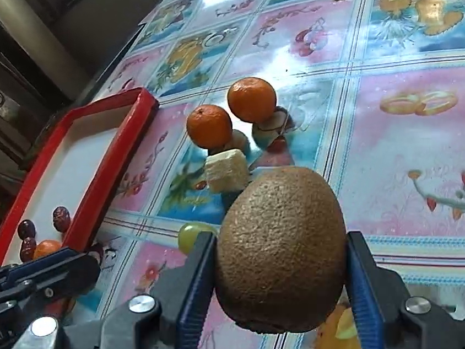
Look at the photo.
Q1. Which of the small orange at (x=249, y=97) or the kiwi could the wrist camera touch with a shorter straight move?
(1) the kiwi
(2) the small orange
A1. 1

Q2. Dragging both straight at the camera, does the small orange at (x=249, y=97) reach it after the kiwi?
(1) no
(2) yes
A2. 2

